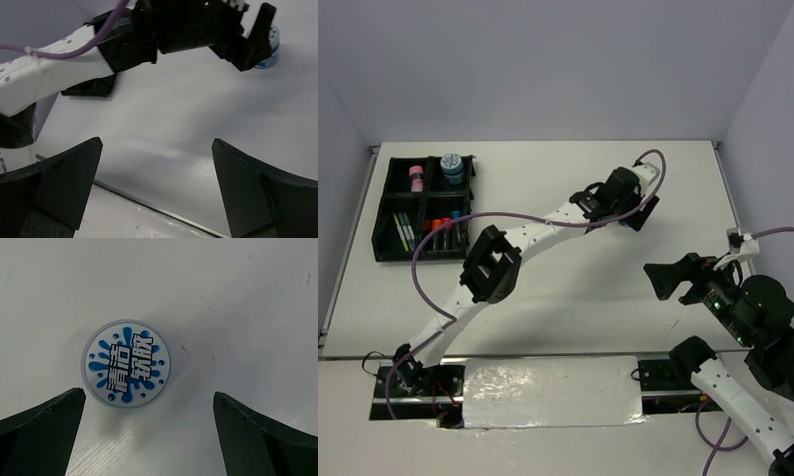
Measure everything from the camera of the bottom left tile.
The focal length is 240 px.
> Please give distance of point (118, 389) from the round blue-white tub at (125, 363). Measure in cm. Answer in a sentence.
From point (118, 389) to the round blue-white tub at (125, 363) it is 1.9 cm.
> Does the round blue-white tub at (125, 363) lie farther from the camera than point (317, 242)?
nope
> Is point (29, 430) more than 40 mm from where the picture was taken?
yep
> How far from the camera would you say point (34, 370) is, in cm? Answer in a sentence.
Relative to the camera, point (34, 370) sits at a depth of 23.1 cm.
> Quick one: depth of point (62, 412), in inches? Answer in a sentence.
In camera coordinates, point (62, 412) has a depth of 4.7 in.
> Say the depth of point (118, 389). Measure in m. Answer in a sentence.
From where the picture was taken, point (118, 389) is about 0.161 m away.
